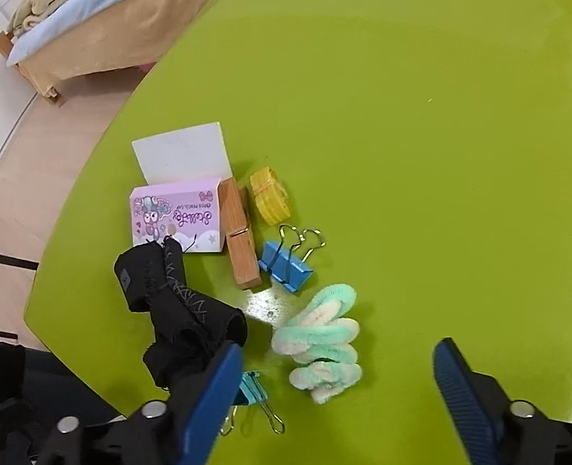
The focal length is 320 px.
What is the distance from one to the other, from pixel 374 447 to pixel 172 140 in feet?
0.643

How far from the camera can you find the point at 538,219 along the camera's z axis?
0.139 m

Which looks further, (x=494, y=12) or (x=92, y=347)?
(x=494, y=12)

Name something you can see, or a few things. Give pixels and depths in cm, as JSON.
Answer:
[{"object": "glossy green table", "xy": [441, 134], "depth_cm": 17.3}]

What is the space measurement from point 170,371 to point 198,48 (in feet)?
0.948

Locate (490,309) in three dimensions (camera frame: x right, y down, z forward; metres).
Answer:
(0.098, 0.036, 0.129)

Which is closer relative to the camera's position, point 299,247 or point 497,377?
point 497,377

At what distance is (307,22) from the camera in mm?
251

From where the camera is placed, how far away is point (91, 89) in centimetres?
113.8

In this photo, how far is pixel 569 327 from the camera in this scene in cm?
11.3

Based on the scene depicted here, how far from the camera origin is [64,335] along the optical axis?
191mm

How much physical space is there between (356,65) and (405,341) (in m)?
0.191

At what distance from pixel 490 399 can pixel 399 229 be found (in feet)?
0.340

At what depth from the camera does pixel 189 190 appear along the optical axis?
0.571ft

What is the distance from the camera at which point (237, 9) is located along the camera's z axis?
29.8 cm

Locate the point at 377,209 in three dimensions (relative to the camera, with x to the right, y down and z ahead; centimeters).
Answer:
(4.7, -1.3, 16.5)

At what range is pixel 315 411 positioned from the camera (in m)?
0.133

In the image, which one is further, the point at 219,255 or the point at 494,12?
the point at 494,12
